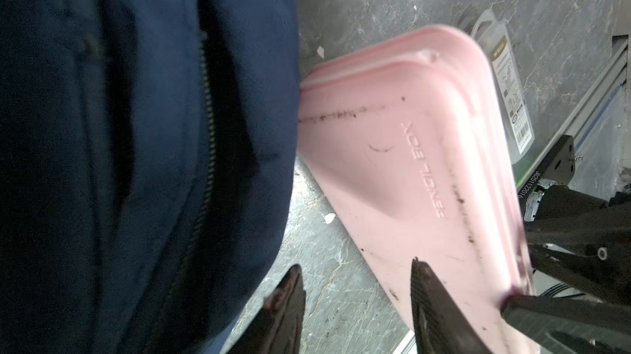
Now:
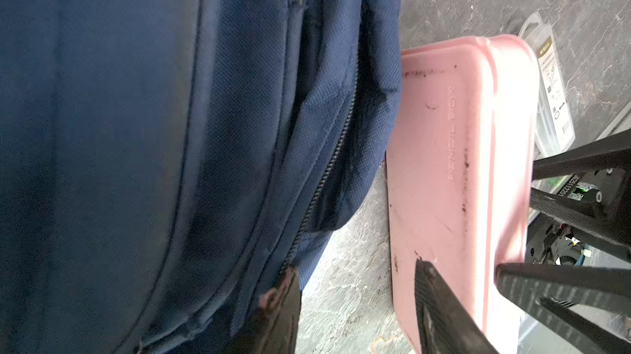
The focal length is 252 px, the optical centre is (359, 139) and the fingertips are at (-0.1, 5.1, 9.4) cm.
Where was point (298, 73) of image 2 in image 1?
[115, 157]
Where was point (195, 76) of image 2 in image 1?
out of view
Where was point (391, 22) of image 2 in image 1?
[260, 64]
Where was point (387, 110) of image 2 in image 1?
[270, 184]
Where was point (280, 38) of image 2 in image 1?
[69, 108]
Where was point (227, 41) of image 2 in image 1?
out of view
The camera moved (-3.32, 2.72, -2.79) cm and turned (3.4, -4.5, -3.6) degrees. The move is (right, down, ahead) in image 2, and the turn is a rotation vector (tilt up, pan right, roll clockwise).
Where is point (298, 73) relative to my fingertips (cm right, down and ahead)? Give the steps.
In image 1: (115, 157)
Lens distortion: small
With the camera's turn undone = (115, 157) rotated by (-3.4, 4.5, 3.6) degrees = (149, 157)
Disparity in x = 149 - 298 = -149 px
Pixels from centre = 149 - 359 = -210 px
Depth = (focal length · move right - pixels from centre · move ahead) / disparity = (252 · (-3.32) - (-210) · (-2.79)) / (-149) = (-836.64 - 585.9) / (-149) = -1422.54 / (-149) = 9.5 cm
Right of the camera = (x - centre x) · depth / focal length = (298 - 359) · 9.5 / 252 = -2.3 cm
Down from the camera = (y - centre y) · depth / focal length = (73 - 139) · 9.5 / 252 = -2.5 cm
Offset = (right, down, depth) - fingertips = (-2.3, -2.5, 9.5) - (-0.1, 5.1, 9.4) = (-2.2, -7.6, 0.1) cm
Between the fingers? no
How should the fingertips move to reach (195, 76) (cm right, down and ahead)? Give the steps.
In image 1: out of view, so can't triangulate
Depth by eye ≈ 7.6 cm
Right of the camera = (x - centre x) · depth / focal length = (195 - 359) · 7.6 / 252 = -4.9 cm
Down from the camera = (y - centre y) · depth / focal length = (76 - 139) · 7.6 / 252 = -1.9 cm
Offset = (right, down, depth) - fingertips = (-4.9, -1.9, 7.6) - (-0.1, 5.1, 9.4) = (-4.8, -7.0, -1.8) cm
Between the fingers? no
